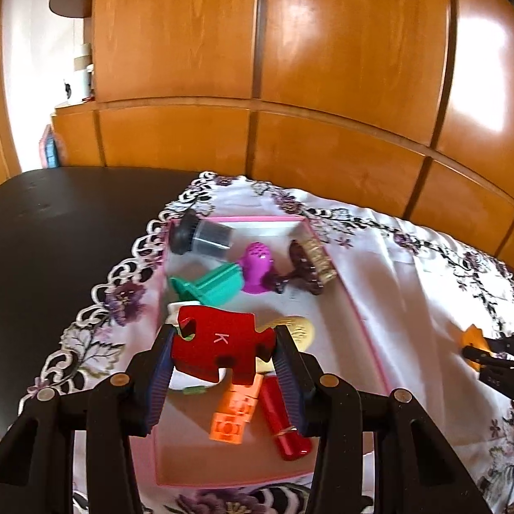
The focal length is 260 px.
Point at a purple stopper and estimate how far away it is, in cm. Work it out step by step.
Position in the image: (258, 269)
Opposite edges: (252, 242), (260, 293)
Span in pixels = sqrt((260 - 252)**2 + (293 - 242)**2) = 52 px
Actual span ~ 5.7 cm
Distance = focal length * actual span / span in pixels = 260 * 5.7 / 52 = 28.5 cm
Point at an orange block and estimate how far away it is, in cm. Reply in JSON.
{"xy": [235, 409], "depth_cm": 16.0}
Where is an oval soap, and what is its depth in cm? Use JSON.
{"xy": [297, 330], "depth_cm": 21.1}
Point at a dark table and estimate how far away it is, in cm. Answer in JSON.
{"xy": [29, 239], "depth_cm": 35.4}
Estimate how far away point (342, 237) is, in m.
0.37
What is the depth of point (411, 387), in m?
0.19
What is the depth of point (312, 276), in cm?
24.0
